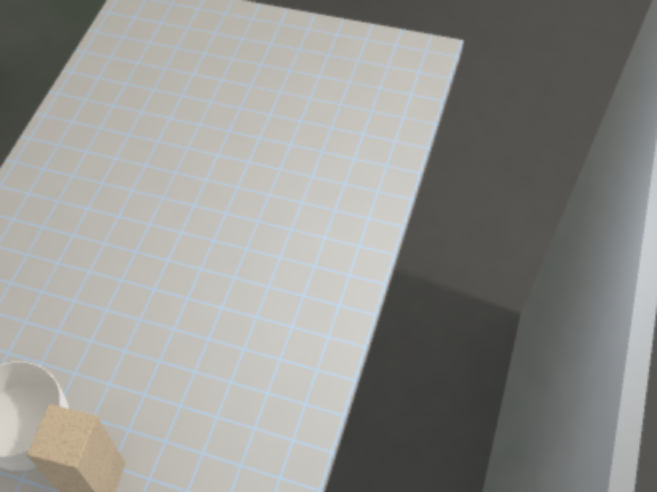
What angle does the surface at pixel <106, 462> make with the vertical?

Roughly 0 deg.

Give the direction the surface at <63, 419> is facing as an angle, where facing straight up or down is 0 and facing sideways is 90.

Roughly 0 deg.

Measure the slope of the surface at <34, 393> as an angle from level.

Roughly 0 deg.

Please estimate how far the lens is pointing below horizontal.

Roughly 56 deg.

